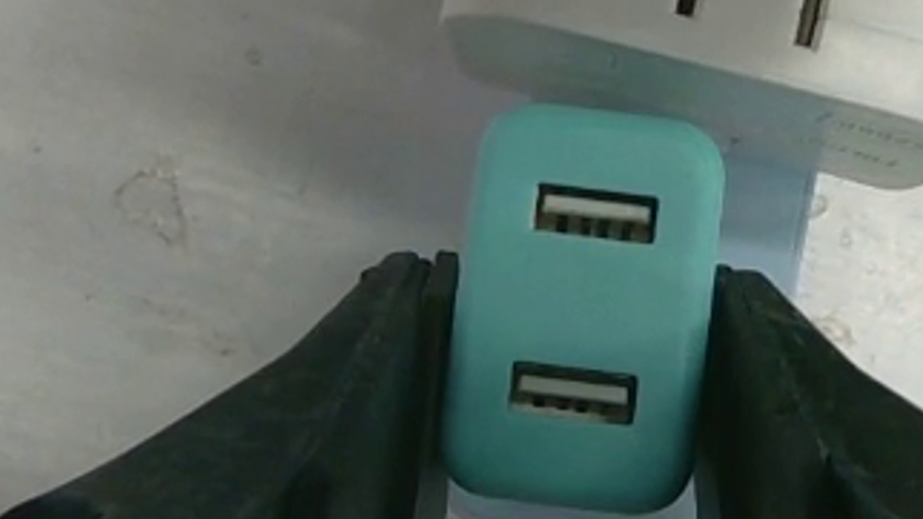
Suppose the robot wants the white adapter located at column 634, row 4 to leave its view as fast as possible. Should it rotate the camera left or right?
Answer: left
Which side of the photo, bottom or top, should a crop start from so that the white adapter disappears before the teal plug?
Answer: top
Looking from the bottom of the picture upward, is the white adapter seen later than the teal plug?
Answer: yes
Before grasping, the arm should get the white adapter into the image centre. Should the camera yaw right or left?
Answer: right
